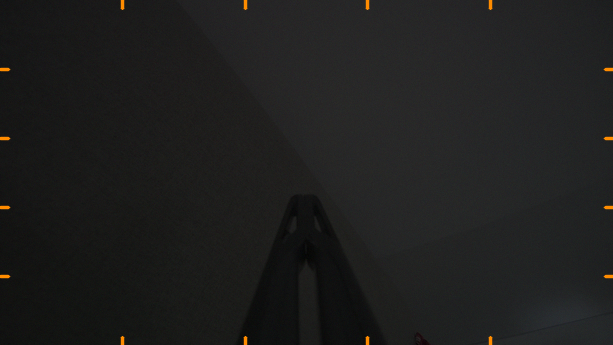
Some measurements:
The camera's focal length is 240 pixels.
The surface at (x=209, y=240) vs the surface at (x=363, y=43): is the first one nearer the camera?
Yes

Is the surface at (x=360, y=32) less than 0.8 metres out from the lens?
Yes

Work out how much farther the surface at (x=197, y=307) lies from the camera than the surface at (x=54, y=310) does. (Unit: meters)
Approx. 0.051 metres

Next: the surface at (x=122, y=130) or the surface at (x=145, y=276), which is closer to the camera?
The surface at (x=145, y=276)

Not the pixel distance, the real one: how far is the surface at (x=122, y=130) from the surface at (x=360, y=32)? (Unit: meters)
Approx. 0.432 metres

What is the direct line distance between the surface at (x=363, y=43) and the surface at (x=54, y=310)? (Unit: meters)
Approx. 0.520 metres

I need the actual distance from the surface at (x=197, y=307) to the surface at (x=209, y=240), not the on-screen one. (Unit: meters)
Approx. 0.045 metres

